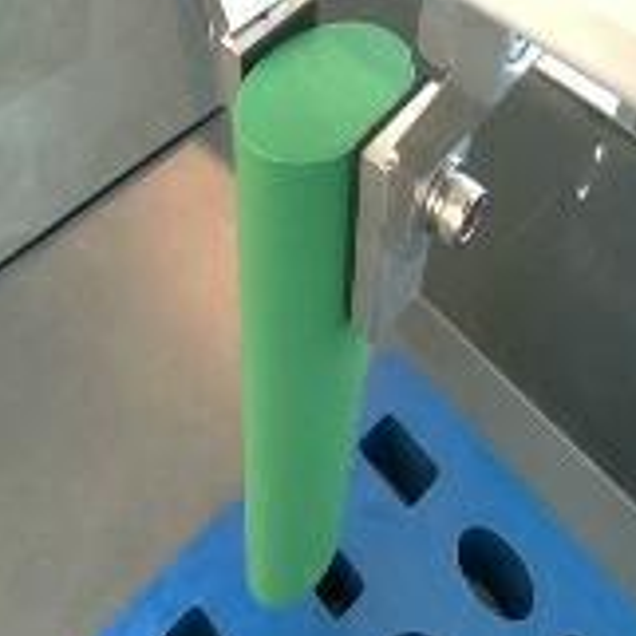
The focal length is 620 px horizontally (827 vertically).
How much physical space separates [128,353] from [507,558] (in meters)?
0.285

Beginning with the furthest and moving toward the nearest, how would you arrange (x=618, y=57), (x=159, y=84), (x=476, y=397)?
(x=159, y=84)
(x=476, y=397)
(x=618, y=57)

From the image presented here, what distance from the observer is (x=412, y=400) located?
385 millimetres

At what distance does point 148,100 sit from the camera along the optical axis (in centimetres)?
57.4

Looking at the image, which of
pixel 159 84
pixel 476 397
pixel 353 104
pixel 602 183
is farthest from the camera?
pixel 159 84

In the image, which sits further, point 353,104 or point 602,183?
point 602,183

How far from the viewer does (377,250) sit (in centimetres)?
12.0

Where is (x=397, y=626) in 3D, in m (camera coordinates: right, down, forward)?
(0.041, 0.121, 0.316)

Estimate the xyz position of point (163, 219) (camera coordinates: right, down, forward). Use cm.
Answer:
(-13.2, -6.3, 52.7)

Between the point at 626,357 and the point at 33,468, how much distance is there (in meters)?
0.392

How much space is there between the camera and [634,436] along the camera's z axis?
402 mm

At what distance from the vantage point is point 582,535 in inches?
15.69

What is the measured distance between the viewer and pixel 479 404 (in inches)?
17.51

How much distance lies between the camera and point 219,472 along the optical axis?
1.349 feet

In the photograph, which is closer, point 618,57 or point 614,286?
point 618,57

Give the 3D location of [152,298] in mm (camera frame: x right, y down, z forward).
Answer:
(-131, -11, 485)

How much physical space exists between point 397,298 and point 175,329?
0.360m

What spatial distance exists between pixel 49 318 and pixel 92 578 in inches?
6.78

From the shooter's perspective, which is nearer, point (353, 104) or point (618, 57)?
point (618, 57)

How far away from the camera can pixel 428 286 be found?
1.590 feet

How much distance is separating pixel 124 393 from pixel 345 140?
1.187 ft

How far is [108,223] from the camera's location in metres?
0.523

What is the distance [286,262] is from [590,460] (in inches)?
14.46
